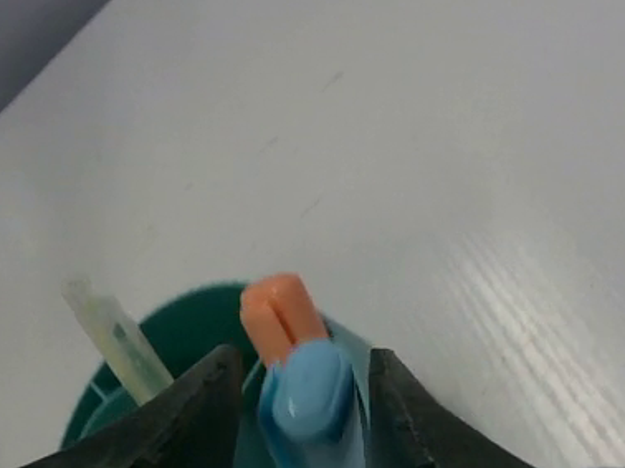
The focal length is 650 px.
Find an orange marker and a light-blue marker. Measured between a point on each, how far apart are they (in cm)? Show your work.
Orange marker: at (280, 310), depth ≈ 19.9 cm
Light-blue marker: at (321, 419), depth ≈ 18.3 cm
Gap across the image ≈ 3.3 cm
Depth gap = 19.9 - 18.3 = 1.6 cm
Total distance = √(gap across the image² + depth gap²) = √(3.3² + 1.6²) = 3.7 cm
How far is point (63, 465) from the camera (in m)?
0.080
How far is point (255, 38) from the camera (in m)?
0.458
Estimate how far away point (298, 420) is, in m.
0.183
